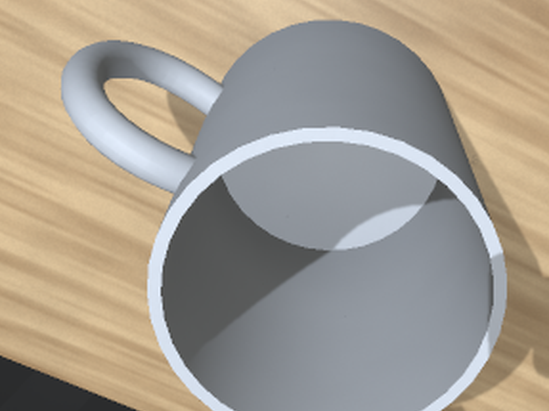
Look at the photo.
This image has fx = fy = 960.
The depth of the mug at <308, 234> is 12.8 inches.
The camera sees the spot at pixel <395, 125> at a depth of 8.2 inches.
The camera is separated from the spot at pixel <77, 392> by 14.1 inches.
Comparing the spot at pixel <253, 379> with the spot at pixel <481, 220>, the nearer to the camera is the spot at pixel <481, 220>.
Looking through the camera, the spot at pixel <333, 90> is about 8.8 inches away.
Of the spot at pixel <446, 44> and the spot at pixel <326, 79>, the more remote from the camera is the spot at pixel <446, 44>.
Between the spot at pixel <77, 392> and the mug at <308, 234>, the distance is 4.2 inches.
